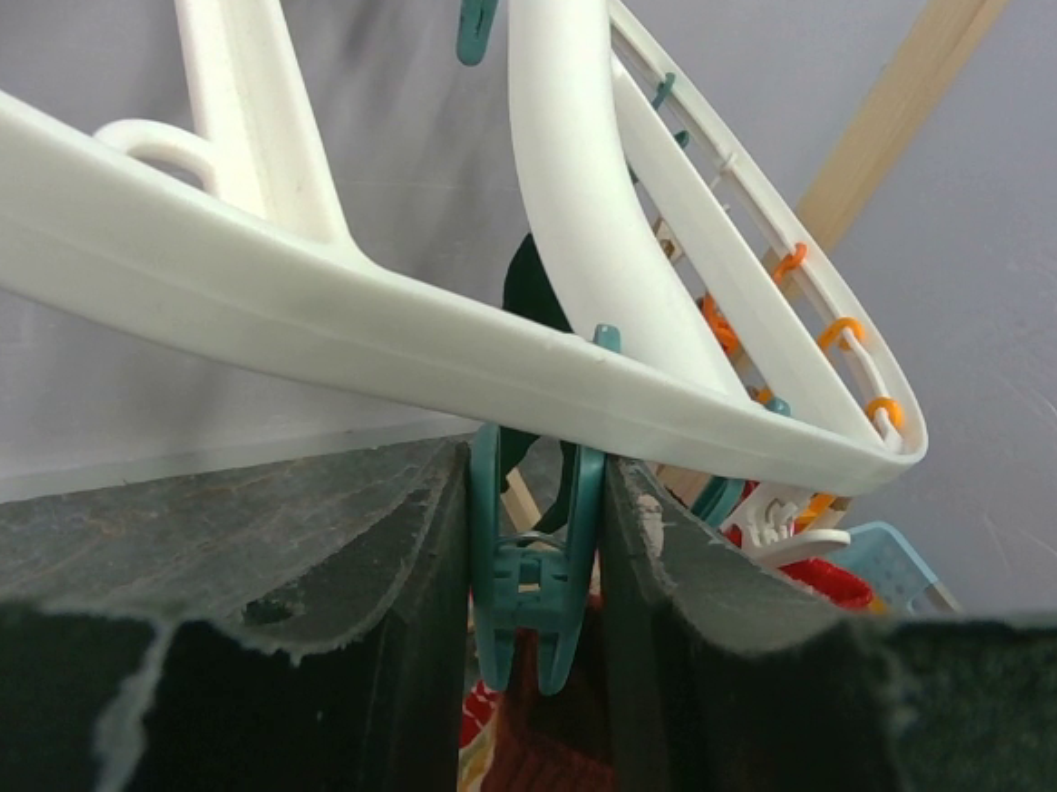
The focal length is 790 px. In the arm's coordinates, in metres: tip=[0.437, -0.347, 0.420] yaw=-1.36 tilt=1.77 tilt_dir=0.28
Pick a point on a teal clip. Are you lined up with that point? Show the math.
Teal clip: at (526, 579)
Going straight down, the gripper lands at: (536, 457)
Error right in the image ≈ 0.000 m
Error up in the image ≈ -0.025 m
Image right, in the arm's axes = (cos(yaw), sin(yaw)) = (cos(-1.36), sin(-1.36)) = (0.209, -0.978)
Image up, in the arm's axes = (-sin(yaw), cos(yaw)) = (0.978, 0.209)
Move = error right × image right + error up × image up = 0.000 × (0.209, -0.978) + (-0.025) × (0.978, 0.209) = (-0.024, -0.005) m
Target = tip + move = (0.437, -0.347) + (-0.024, -0.005) = (0.413, -0.352) m
Distance to move = √((-0.024)² + (-0.005)²) = 0.025 m
Lined up (within 0.02 m)? 0.025 ≥ 0.02, so no
